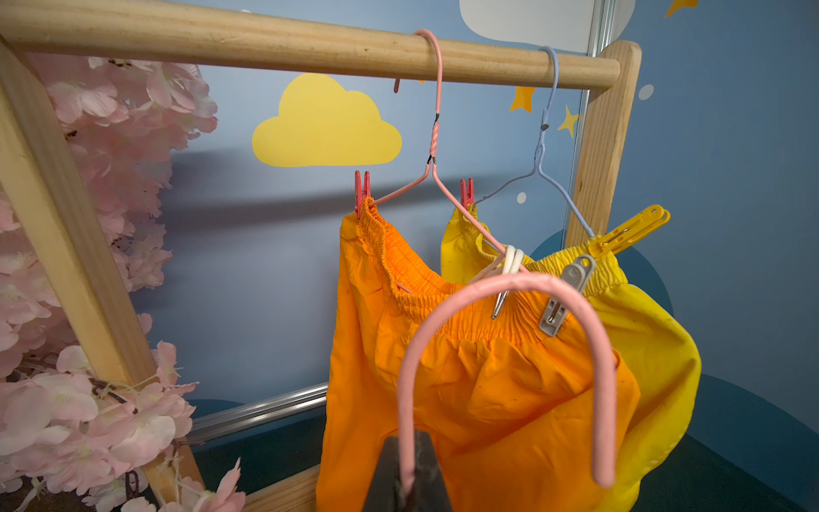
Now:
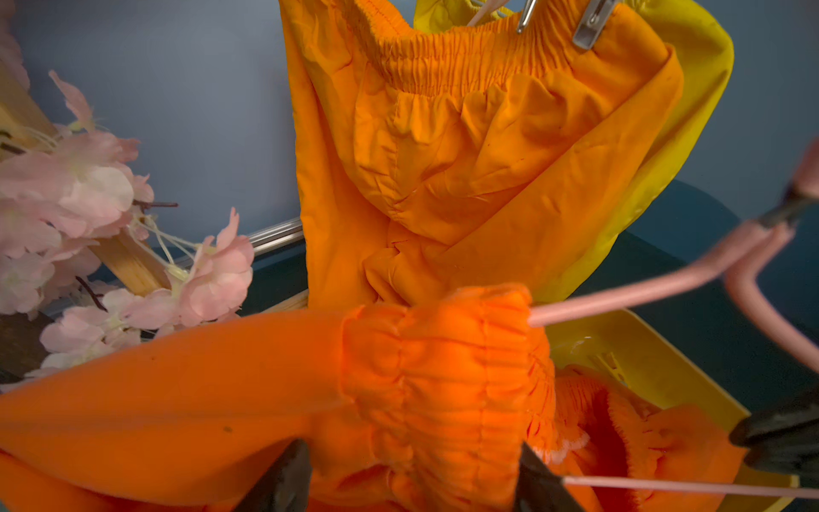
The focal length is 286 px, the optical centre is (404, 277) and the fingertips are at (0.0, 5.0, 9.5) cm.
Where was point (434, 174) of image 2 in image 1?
[441, 386]
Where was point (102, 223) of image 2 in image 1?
[141, 463]
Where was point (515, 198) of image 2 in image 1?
[511, 435]
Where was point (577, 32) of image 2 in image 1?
[541, 322]
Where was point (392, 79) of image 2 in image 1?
[406, 314]
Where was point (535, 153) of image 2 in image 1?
[526, 396]
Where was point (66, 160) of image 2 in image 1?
[137, 417]
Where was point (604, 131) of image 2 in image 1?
[577, 407]
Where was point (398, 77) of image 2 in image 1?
[410, 314]
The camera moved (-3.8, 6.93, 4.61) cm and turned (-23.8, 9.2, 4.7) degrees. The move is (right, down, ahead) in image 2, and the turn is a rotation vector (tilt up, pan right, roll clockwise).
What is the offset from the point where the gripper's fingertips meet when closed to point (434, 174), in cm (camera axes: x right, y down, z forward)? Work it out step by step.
In image 1: (441, 386)
Lens distortion: small, but non-square pixels can throw off triangulation
Depth ≈ 27.9 cm
Right of the camera ≈ 2.9 cm
Down from the camera ≈ -9.4 cm
Offset = (right, down, depth) − fingertips = (2.9, -9.4, 27.9) − (0.0, 5.0, 9.5) = (2.9, -14.4, 18.4) cm
Would the fingertips close on that exact spot? no
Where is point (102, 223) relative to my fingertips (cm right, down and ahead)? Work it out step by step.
In image 1: (141, 463)
Lens distortion: small, but non-square pixels can throw off triangulation
Depth ≈ 13.4 cm
Right of the camera = (x − centre x) × depth ÷ focal length = (102 − 404) × 13.4 ÷ 286 = -14.1 cm
Down from the camera = (y − centre y) × depth ÷ focal length = (223 − 277) × 13.4 ÷ 286 = -2.5 cm
Offset = (right, down, depth) − fingertips = (-14.1, -2.5, 13.4) − (0.0, 5.0, 9.5) = (-14.1, -7.5, 3.9) cm
Would the fingertips close on that exact spot? no
